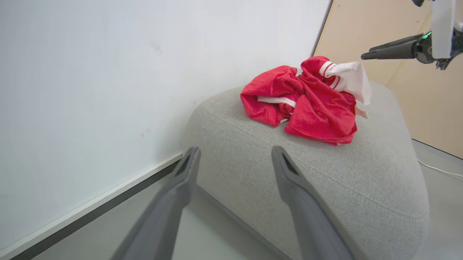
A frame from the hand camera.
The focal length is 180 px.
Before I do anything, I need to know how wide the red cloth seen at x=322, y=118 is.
0.227 m.

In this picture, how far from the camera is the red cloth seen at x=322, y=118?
0.345 m.

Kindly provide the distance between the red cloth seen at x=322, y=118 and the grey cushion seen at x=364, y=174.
0.124 m.

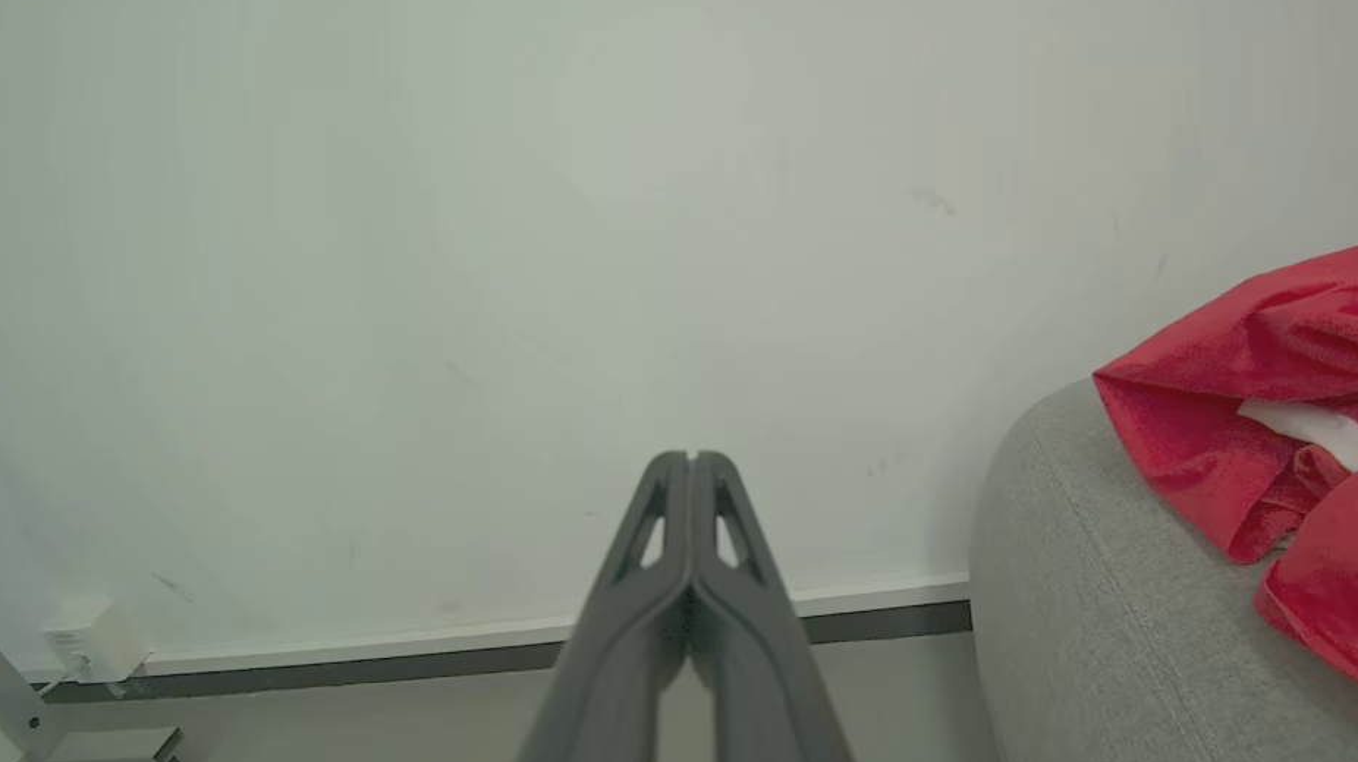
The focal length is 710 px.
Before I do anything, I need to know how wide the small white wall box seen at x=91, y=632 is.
0.097 m.

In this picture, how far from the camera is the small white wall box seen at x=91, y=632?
0.836 m.

